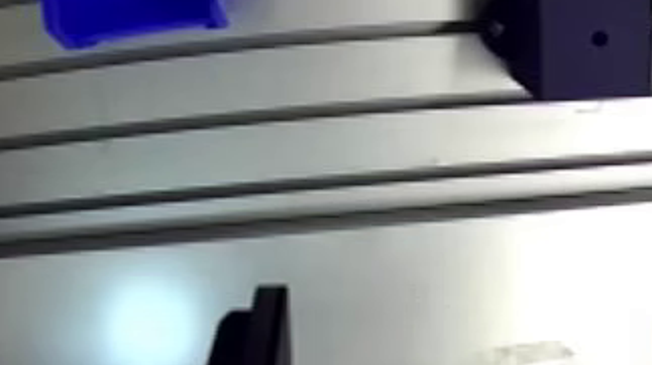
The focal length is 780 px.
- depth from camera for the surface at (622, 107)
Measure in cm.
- Its depth is about 51.7 cm.
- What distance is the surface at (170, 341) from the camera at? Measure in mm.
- Approximately 551 mm.
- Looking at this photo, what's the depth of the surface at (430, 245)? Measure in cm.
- The depth is 53.5 cm.
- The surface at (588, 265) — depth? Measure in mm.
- Estimated at 545 mm.
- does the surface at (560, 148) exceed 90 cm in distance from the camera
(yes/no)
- No
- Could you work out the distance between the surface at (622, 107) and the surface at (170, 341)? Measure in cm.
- It's about 36.6 cm.
